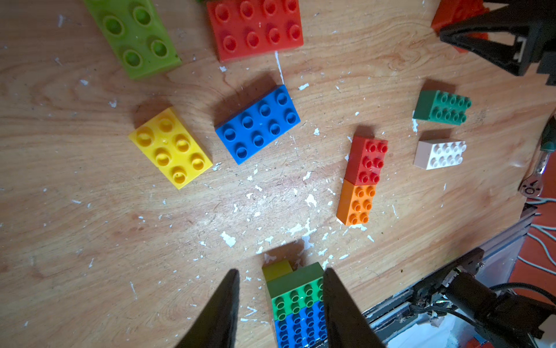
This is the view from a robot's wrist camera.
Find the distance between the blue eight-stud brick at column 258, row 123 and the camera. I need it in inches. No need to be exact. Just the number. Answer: 6
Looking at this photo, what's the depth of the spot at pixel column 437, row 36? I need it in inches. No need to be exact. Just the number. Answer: 8
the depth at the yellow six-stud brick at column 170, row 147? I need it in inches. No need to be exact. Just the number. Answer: 5
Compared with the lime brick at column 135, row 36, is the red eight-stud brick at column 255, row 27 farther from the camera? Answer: yes
